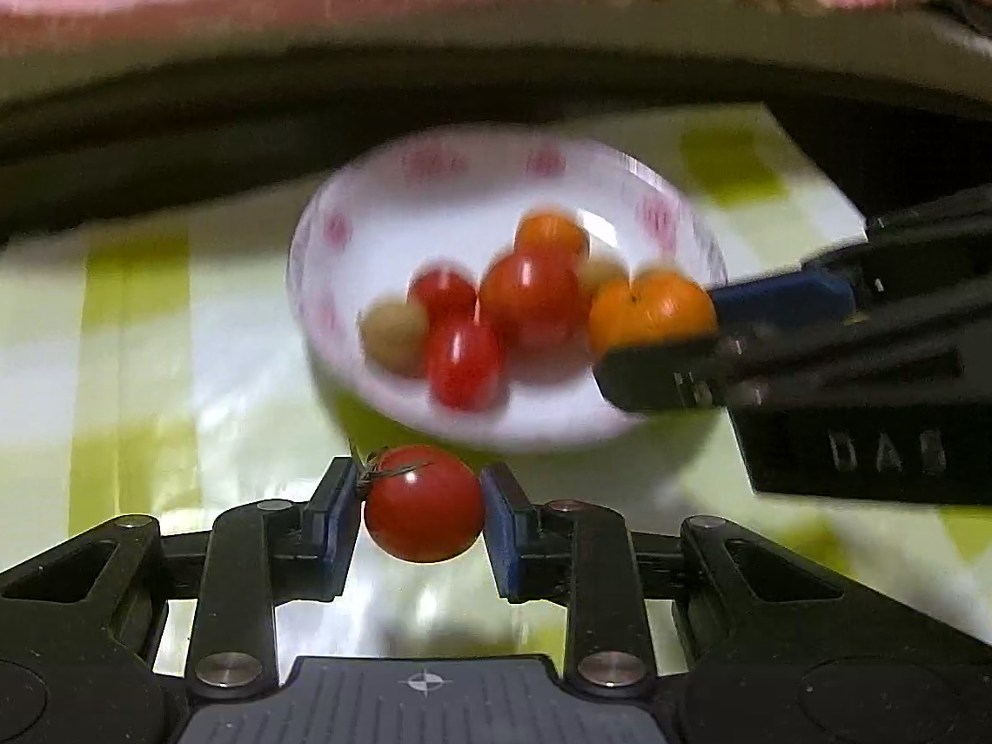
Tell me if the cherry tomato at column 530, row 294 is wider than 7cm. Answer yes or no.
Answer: no
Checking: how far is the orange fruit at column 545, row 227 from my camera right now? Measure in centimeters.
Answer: roughly 26.5cm
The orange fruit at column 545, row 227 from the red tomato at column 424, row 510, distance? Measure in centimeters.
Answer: roughly 16.4cm
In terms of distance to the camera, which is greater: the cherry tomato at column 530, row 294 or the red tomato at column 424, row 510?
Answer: the cherry tomato
